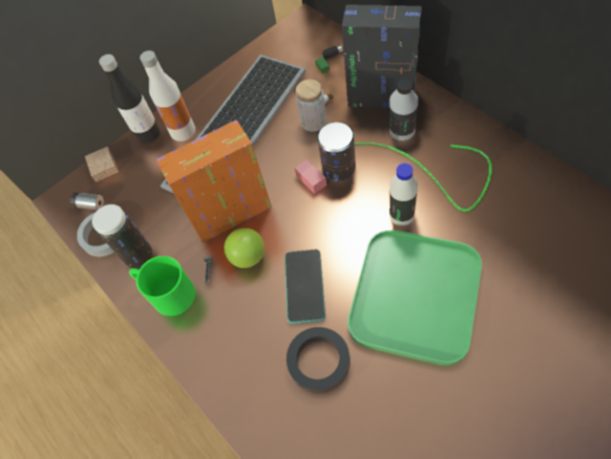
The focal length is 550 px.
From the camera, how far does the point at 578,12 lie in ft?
2.917

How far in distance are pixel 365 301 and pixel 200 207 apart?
358 mm

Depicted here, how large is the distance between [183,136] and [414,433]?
0.808 metres

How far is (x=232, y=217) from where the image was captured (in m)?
1.123

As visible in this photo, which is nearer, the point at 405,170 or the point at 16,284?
the point at 405,170

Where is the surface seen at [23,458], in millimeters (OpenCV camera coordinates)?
(-827, 671, 1612)

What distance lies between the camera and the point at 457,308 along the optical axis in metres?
1.004

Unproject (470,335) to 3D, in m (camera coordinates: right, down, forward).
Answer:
(0.289, 0.185, 0.964)

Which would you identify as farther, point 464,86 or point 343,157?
point 464,86

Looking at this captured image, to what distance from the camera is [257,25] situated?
164.4 cm

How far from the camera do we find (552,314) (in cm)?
98.1

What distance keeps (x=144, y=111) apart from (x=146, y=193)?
183mm

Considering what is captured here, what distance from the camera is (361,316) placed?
1018mm

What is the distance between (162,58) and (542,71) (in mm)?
955

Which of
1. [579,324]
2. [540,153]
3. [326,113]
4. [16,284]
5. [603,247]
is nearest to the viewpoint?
[579,324]

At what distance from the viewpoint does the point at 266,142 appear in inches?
49.34

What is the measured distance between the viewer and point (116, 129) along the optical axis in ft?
4.965
